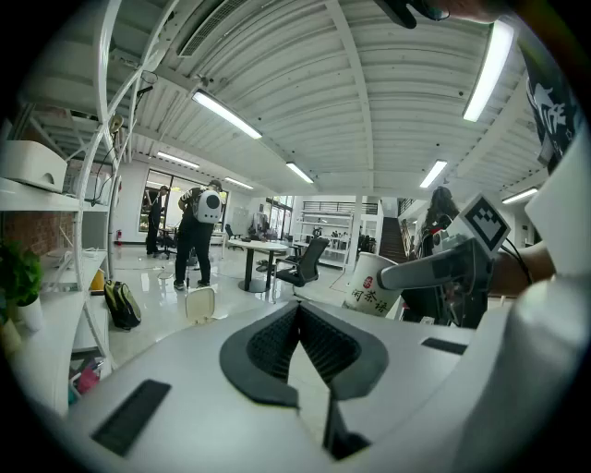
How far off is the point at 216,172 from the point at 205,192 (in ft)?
13.037

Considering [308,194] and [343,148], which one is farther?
[308,194]

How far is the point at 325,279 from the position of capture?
3108 mm

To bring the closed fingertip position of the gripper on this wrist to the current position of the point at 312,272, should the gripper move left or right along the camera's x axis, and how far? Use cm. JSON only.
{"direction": "right", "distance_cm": 21.2}

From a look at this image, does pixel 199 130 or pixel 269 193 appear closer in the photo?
pixel 199 130

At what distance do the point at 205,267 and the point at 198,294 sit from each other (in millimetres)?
1459

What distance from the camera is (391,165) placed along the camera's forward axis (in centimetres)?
267.7

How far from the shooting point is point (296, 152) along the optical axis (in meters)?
2.988

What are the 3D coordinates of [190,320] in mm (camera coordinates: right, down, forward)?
(-607, 487, 618)

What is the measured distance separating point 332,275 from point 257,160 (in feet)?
12.181

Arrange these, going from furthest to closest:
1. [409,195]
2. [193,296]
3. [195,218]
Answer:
1. [409,195]
2. [195,218]
3. [193,296]

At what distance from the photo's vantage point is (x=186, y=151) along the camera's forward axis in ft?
8.731

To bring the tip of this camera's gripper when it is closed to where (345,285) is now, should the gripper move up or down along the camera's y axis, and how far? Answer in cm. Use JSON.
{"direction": "down", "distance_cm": 101.5}

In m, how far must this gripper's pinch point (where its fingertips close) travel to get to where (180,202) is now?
2.134

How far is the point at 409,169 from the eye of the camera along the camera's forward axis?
259.9 centimetres

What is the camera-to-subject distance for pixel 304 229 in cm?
502.9

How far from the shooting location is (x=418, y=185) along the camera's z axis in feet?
10.457

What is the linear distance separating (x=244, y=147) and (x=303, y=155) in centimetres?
143.7

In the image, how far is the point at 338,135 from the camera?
2.195 m

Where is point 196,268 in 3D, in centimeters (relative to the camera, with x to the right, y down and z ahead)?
(-206.2, 67.6, 248.8)

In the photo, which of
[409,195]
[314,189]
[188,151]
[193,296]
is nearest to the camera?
[193,296]

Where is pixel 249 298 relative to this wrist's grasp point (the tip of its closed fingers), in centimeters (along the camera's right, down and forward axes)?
(-65.9, 83.6, 170.2)

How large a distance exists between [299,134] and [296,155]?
0.768m

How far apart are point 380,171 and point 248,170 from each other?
12.700ft

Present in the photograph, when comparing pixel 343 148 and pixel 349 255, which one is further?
pixel 349 255

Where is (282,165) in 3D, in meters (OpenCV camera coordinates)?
(-0.400, -1.992, 3.717)

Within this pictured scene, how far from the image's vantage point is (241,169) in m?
4.130
